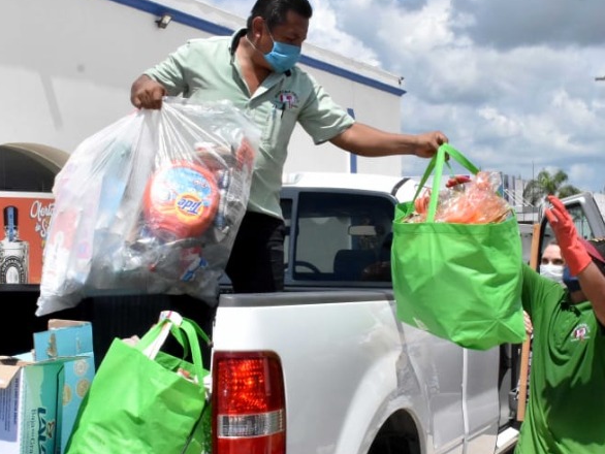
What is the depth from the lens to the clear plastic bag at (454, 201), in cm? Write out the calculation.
Opposite edges: (411, 212), (512, 212)
True size across the line of sight ~ 35.3 cm
Size in the image = 512 - 411 = 101 px
Focal length ~ 1060 px
Depth = focal length * true size / size in the image = 1060 * 35.3 / 101 = 370.5 cm
